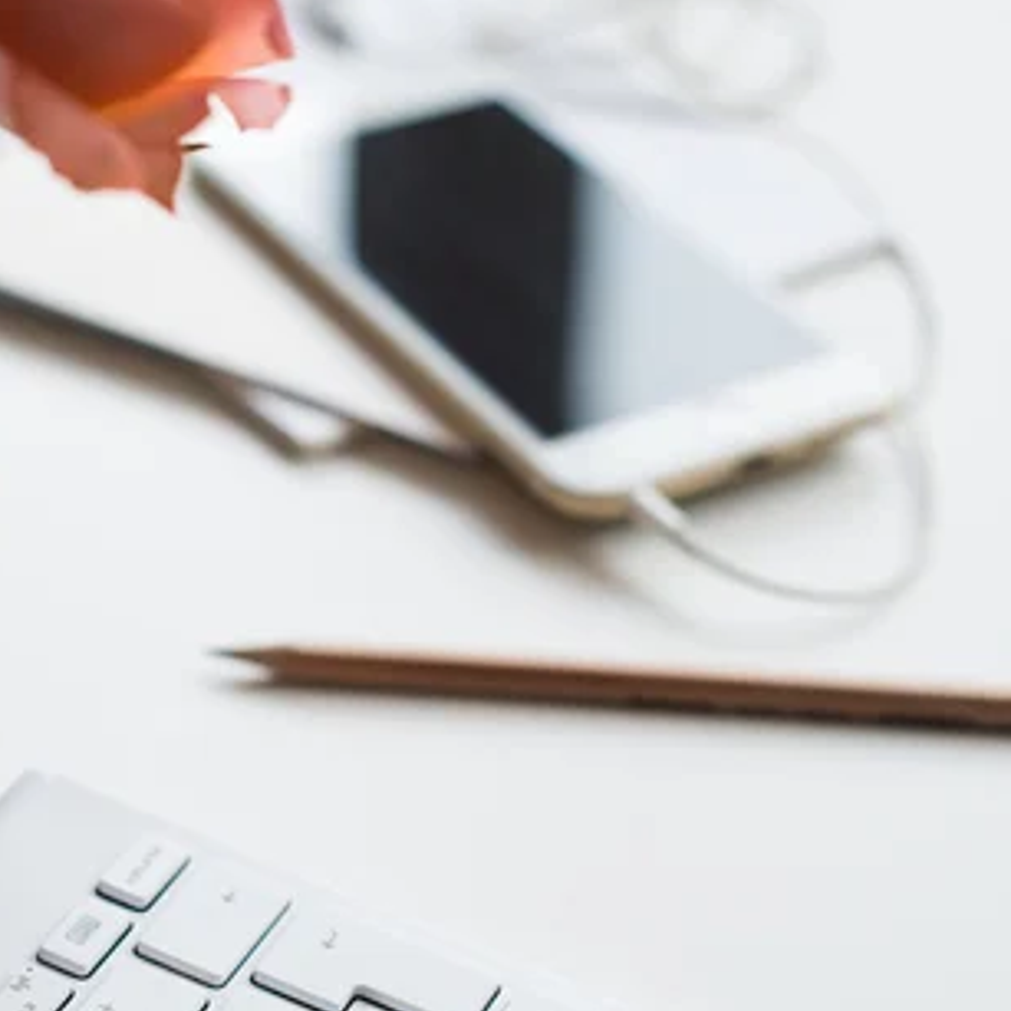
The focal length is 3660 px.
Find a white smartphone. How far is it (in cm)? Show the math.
Location: (545, 304)
Edge pixels: (235, 146), (815, 449)
Apparent span = √((815 − 235)² + (449 − 146)²) = 654 px
Actual span ≈ 11.3 cm
Distance from the camera = focal length × actual span ÷ apparent span = 3660 × 11.3 ÷ 654 = 63.2 cm
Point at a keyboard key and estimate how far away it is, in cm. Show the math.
Location: (370, 973)
Edge pixels: (265, 953), (492, 999)
Apparent span = √((492 − 265)² + (999 − 953)²) = 232 px
Actual span ≈ 3.2 cm
Distance from the camera = focal length × actual span ÷ apparent span = 3660 × 3.2 ÷ 232 = 50.5 cm
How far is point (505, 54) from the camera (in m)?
0.725
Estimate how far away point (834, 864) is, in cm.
54.8
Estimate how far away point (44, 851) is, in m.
0.530
